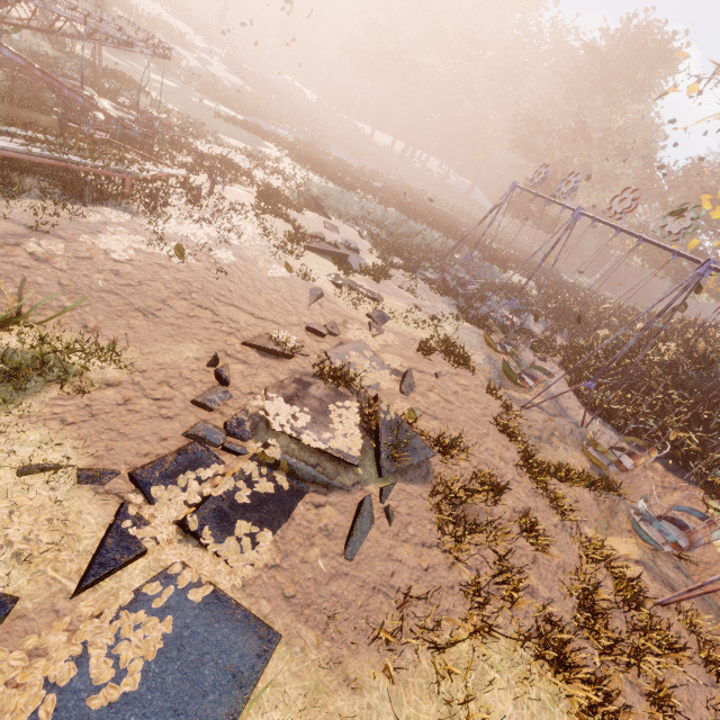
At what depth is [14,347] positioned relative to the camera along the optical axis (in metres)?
5.49

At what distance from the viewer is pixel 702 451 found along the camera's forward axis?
42.0ft

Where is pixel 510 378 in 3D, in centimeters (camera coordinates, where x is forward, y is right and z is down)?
(1349, 563, 70)

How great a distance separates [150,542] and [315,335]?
6.55 metres

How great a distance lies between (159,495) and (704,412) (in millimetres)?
18149

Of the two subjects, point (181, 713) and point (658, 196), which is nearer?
point (181, 713)

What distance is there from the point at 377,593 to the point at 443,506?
2.40 meters

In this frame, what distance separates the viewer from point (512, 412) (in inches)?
444

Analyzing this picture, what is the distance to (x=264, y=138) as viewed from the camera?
28.0m

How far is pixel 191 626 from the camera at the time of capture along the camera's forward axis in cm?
398

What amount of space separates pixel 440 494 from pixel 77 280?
847cm

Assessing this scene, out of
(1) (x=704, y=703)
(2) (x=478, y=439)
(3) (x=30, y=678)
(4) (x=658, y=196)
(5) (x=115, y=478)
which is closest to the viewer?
(3) (x=30, y=678)

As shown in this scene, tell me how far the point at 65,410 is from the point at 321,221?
17332 millimetres

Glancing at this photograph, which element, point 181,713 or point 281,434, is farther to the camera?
point 281,434

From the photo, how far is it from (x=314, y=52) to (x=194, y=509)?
76043 mm

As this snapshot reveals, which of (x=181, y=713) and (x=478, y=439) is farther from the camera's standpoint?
(x=478, y=439)

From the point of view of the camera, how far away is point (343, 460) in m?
6.60

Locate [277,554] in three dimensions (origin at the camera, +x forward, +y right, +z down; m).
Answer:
(5.01, -1.15, 2.70)

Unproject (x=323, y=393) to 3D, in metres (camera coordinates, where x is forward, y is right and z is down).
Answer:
(8.05, -0.82, 0.74)

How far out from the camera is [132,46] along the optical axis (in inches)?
400

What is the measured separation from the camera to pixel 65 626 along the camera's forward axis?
3555 millimetres

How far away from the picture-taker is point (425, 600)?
16.7ft

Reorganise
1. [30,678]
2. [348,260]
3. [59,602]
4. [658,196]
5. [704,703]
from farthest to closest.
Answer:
1. [658,196]
2. [348,260]
3. [704,703]
4. [59,602]
5. [30,678]
